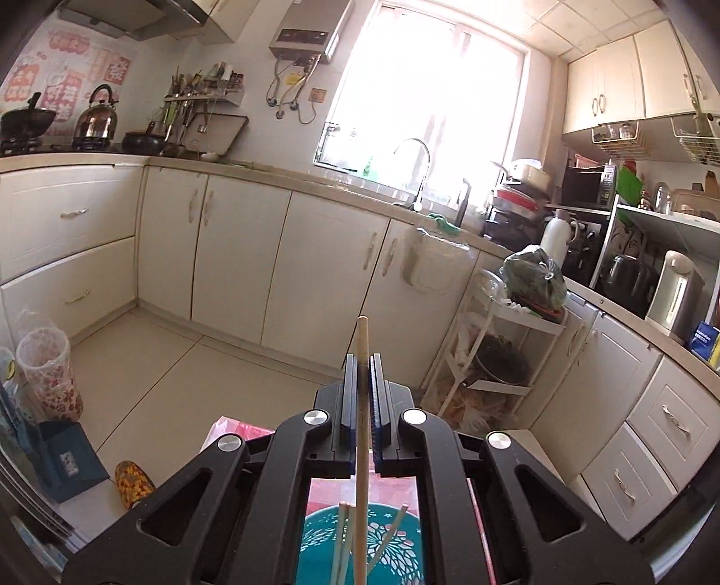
> If I drew a straight line from the spot at pixel <406, 326> to the spot at pixel <506, 268>, how long would it be? [meters] Roughly is fine.
~0.45 m
> depth from camera for the spot at pixel <363, 398>
[meters] Roughly is fine.
~0.11 m
> For this image, determine the depth of the spot at pixel <433, 188>. [meters] Roughly is fine.
~1.47 m
> Depth reading at the spot at pixel <406, 326>? [meters] Roughly is fine.
~1.09 m
> The spot at pixel <531, 472> is it farther from camera than the spot at pixel <506, 268>?
no
